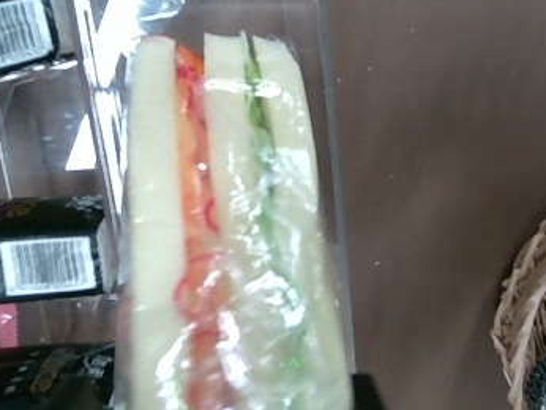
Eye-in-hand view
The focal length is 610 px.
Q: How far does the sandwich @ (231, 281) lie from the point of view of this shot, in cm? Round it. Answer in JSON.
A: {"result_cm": 14}
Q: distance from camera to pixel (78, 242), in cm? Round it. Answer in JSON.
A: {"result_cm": 21}
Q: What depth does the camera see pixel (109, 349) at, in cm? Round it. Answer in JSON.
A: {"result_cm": 27}
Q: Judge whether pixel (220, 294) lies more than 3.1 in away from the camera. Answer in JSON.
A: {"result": true}
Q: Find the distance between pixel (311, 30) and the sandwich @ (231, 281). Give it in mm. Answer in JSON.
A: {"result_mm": 90}
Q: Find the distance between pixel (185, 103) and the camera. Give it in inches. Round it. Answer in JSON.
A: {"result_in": 6}
